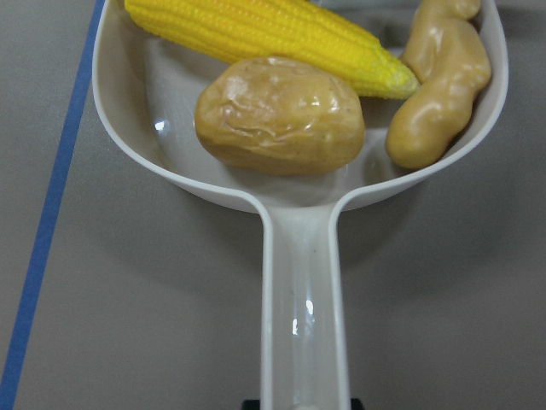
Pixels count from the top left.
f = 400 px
width of the potato at (275, 115) ... 82 mm
range to the potato at (275, 115) ... 188 mm
